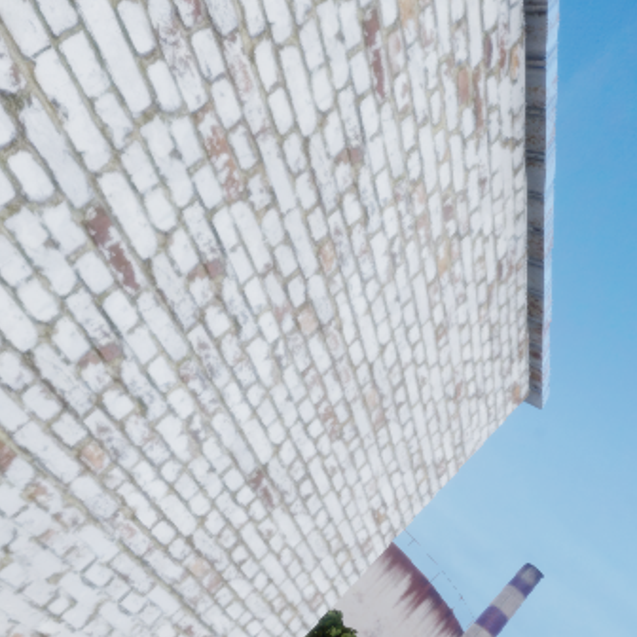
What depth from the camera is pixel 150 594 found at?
6.73 metres

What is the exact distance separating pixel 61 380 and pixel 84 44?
2.55 m

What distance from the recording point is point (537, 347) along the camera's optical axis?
11.2m

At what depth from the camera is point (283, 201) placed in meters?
6.30

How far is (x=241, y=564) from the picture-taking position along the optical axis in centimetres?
772

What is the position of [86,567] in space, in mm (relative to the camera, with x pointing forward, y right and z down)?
(5953, -2453, 2633)

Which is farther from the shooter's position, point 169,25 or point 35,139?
point 169,25

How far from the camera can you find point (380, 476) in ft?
30.9

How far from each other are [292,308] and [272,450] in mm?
1845

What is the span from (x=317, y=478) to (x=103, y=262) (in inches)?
177

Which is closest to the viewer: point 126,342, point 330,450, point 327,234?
point 126,342

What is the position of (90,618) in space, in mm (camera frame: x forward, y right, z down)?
(6196, -2552, 3351)

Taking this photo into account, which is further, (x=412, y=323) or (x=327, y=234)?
(x=412, y=323)

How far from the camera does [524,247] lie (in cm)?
994

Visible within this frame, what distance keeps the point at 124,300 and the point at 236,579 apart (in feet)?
14.5

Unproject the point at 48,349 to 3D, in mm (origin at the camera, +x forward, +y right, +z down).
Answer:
(5023, -2259, 286)

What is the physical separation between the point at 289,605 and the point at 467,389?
465 centimetres

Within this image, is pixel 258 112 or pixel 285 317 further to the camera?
pixel 285 317

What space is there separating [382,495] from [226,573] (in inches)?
123

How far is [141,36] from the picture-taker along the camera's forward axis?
4880mm

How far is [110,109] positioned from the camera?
15.9 feet

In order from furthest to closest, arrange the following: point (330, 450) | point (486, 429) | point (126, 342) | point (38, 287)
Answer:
1. point (486, 429)
2. point (330, 450)
3. point (126, 342)
4. point (38, 287)

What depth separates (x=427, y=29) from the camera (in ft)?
22.7
